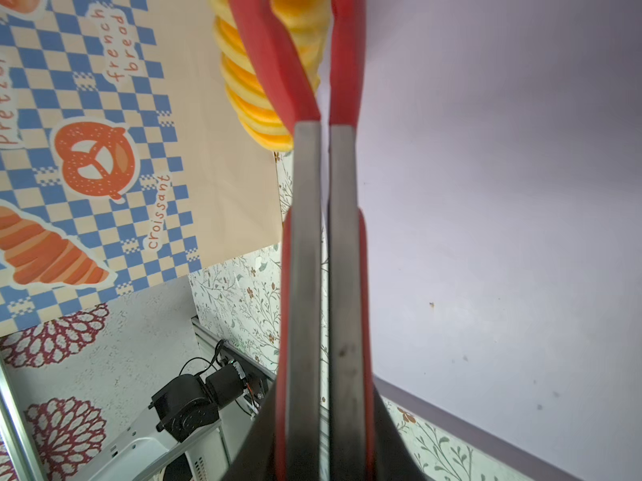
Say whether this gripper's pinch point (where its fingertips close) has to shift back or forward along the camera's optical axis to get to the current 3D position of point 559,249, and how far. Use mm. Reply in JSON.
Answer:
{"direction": "forward", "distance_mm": 46}

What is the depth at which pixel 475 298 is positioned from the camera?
0.590 ft

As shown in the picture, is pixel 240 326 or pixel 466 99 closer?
pixel 466 99

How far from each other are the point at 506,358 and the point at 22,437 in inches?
34.29

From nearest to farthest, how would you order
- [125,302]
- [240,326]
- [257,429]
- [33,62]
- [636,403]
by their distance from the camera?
[257,429] → [636,403] → [33,62] → [240,326] → [125,302]

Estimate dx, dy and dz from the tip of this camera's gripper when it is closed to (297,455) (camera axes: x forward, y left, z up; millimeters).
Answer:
(-37, 5, 5)

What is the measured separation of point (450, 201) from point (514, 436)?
0.157 m

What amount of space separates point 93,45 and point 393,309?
0.988 feet

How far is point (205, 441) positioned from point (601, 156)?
3.414 feet

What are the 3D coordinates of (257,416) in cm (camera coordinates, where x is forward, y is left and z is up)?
(7.3, 1.7, -4.4)

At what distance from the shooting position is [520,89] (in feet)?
0.447

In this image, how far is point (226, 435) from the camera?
2.667 feet

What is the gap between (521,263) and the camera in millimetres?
155

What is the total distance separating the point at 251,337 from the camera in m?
0.496

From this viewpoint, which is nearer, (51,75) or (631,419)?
(631,419)

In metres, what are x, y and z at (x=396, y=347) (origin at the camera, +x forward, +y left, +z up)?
(0.242, -0.068, -0.090)

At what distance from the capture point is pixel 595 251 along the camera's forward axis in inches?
5.17

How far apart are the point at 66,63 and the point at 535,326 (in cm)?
35.0

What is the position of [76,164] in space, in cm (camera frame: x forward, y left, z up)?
(20.2, 18.2, 5.4)

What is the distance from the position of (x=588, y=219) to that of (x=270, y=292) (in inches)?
13.88

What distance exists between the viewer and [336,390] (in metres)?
0.063

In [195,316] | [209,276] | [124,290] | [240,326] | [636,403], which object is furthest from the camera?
[195,316]

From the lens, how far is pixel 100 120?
20.6 centimetres

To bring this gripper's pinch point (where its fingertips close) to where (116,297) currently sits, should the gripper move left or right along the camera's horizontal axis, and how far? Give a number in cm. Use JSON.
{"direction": "left", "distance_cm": 17.9}

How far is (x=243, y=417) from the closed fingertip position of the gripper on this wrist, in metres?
0.681

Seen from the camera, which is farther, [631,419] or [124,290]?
[124,290]

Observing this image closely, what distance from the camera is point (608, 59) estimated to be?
0.113 metres
